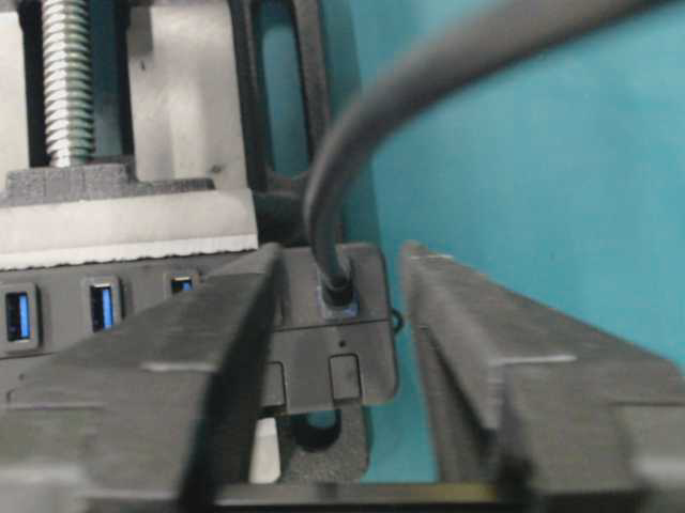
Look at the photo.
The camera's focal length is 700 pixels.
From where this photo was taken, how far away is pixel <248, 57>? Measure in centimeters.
About 24.2 cm
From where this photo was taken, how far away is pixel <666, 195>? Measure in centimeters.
About 26.8 cm
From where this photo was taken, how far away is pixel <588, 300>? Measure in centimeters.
About 25.9 cm
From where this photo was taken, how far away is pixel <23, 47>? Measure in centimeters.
About 21.7 cm
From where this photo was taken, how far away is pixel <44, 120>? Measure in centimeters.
About 22.3 cm
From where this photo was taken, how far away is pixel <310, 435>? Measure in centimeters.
About 23.5 cm
